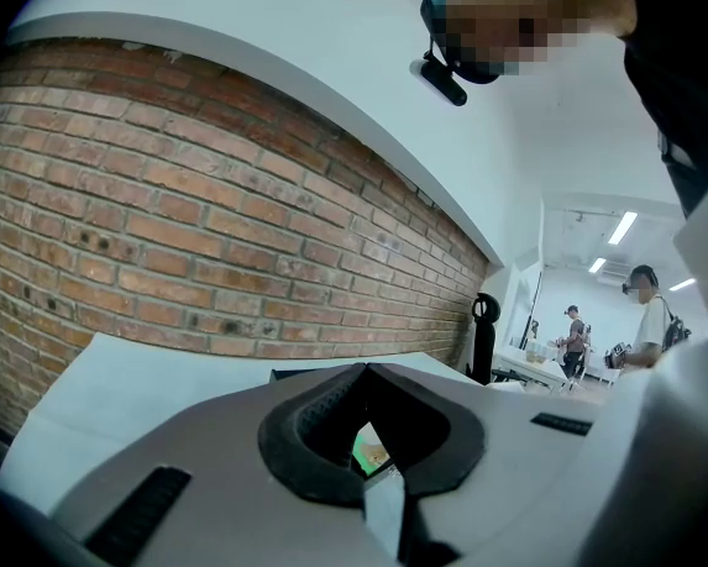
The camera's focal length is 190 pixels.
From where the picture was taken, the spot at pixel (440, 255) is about 82.7 cm away.
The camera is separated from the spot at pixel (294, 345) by 51.5 cm.
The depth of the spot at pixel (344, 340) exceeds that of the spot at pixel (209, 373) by 27.4 cm.
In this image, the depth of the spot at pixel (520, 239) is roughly 101.9 cm.
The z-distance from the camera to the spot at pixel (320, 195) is 46.2 cm.
